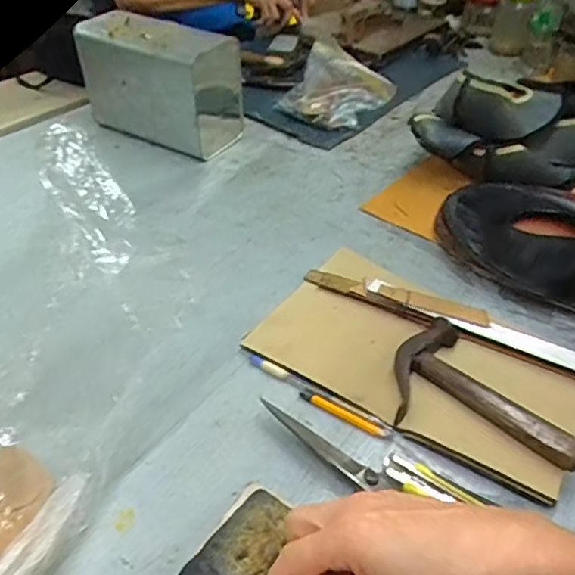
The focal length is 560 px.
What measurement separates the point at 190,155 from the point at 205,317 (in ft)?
1.206

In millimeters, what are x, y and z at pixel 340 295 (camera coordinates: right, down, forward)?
(57, 9, 608)

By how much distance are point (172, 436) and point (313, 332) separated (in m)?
0.170

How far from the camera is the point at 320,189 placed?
806 millimetres

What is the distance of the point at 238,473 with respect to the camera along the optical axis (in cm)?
45.9

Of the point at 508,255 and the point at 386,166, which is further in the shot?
the point at 386,166

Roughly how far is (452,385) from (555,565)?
23.8 cm

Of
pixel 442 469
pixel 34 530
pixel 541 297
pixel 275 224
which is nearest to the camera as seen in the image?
pixel 34 530

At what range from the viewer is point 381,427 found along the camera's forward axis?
49.0 cm

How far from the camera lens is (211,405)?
1.656 feet

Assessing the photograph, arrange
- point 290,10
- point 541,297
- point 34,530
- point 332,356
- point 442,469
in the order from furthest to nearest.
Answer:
point 290,10
point 541,297
point 332,356
point 442,469
point 34,530

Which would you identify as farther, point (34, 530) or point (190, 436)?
point (190, 436)

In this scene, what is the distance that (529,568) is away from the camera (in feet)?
0.883

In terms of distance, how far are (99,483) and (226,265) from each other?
0.977ft

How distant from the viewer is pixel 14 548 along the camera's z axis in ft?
1.150

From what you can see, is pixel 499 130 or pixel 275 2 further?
pixel 275 2

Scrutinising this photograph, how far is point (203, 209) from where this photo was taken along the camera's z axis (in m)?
0.753

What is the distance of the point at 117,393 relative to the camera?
49.6cm

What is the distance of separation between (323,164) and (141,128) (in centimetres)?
29.1

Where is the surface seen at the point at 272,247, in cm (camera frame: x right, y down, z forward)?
(-1.8, -4.9, 69.3)

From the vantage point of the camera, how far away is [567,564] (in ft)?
0.891

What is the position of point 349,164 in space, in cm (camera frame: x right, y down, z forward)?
(9.5, -19.0, 87.0)

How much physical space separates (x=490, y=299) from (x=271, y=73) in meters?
0.712
